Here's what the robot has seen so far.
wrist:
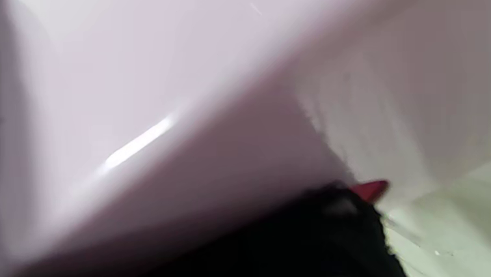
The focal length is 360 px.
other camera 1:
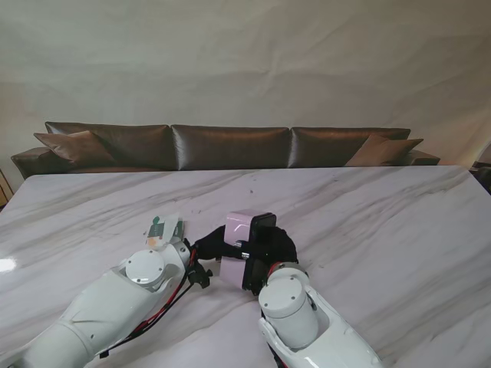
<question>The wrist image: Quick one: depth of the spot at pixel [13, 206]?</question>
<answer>about 5.2 centimetres</answer>
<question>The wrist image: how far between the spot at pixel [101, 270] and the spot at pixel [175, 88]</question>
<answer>about 3.2 centimetres</answer>
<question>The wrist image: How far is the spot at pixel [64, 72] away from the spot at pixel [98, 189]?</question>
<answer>about 2.4 centimetres</answer>
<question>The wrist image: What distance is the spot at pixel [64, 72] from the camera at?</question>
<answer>about 5.7 centimetres</answer>
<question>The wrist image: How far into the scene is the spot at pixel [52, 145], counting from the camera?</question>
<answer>about 5.3 centimetres</answer>
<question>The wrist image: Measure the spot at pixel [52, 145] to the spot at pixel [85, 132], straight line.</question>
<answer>about 0.7 centimetres</answer>
